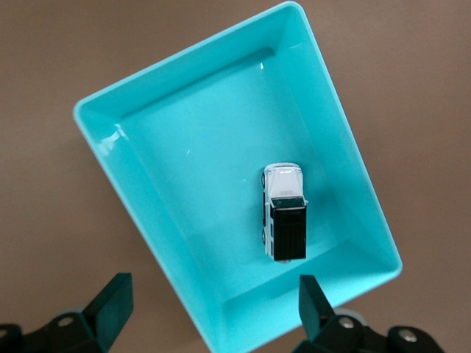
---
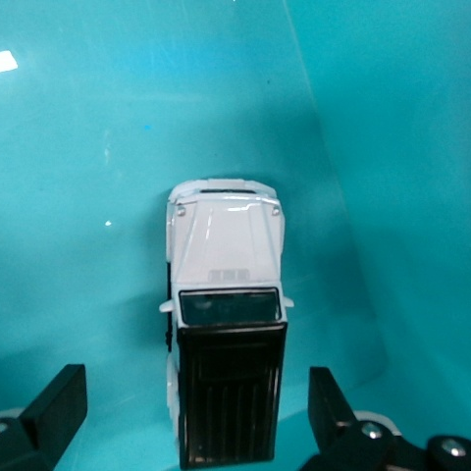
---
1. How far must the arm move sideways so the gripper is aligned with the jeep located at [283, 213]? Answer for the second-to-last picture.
right 7.1 centimetres
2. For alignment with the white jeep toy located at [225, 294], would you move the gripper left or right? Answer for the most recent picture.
right
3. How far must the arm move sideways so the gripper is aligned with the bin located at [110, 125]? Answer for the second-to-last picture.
left 13.9 centimetres
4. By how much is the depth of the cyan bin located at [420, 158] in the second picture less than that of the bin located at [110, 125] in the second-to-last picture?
21.8 centimetres
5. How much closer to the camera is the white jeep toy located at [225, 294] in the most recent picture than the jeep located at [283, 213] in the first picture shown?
19.8 centimetres
